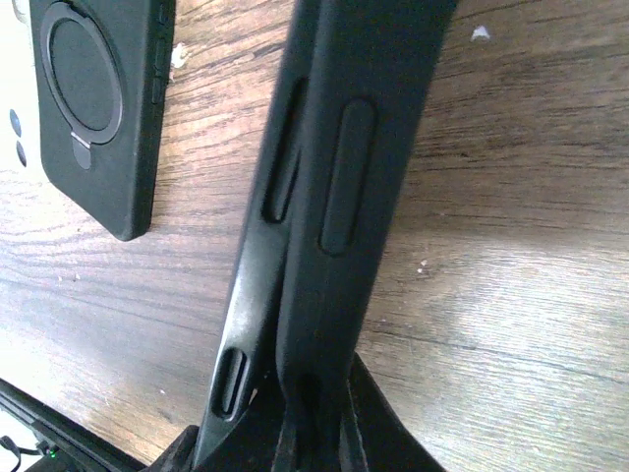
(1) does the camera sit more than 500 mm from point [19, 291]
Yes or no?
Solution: No.
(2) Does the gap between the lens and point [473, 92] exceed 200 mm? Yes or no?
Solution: No.
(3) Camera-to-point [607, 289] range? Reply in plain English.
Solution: I'd estimate 97 mm.
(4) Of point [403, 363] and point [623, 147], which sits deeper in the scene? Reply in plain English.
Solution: The more distant is point [403, 363].
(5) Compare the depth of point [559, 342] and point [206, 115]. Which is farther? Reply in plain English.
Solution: Point [206, 115] is farther.
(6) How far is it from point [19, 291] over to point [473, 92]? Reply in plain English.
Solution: approx 429 mm
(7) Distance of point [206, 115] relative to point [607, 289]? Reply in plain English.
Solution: My estimate is 141 mm.
